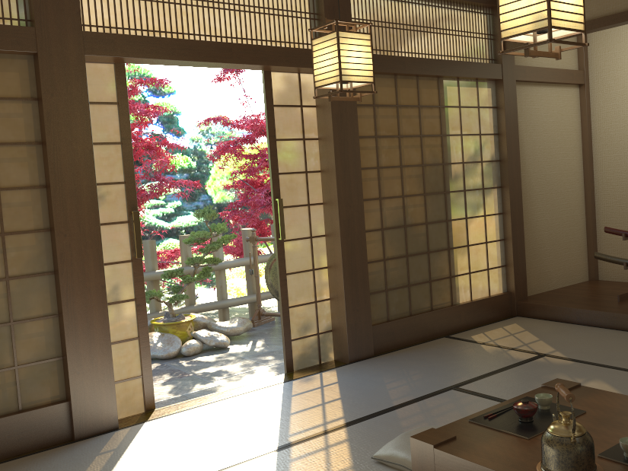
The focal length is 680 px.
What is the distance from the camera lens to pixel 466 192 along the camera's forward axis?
238 inches

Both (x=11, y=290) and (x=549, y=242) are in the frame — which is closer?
(x=11, y=290)

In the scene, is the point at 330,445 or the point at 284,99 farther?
the point at 284,99

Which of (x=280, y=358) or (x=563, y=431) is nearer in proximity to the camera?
(x=563, y=431)

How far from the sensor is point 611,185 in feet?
22.8

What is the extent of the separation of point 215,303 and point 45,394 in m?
3.57

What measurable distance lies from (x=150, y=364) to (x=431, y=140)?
2.98m

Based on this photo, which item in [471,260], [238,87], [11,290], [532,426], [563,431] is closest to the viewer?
[563,431]

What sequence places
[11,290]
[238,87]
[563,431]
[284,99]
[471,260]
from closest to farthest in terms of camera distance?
[563,431] < [11,290] < [284,99] < [471,260] < [238,87]

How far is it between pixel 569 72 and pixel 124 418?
5364 millimetres

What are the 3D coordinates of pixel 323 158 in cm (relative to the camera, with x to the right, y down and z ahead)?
(8, -59, 515)

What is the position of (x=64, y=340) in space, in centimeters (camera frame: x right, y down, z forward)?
(-143, 60, 394)

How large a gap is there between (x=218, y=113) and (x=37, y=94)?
7.50m

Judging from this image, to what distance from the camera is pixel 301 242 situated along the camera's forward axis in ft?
16.8

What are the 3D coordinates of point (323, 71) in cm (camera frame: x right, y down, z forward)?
(5, -82, 334)

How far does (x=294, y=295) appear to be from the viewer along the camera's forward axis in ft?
16.7

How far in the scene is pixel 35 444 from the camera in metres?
3.89

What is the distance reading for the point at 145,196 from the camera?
7.43m

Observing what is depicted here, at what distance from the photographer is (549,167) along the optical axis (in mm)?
6748

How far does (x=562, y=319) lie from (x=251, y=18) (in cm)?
371

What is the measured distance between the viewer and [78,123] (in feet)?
12.9

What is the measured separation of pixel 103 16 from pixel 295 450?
2771 mm

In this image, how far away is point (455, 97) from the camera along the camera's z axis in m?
5.94
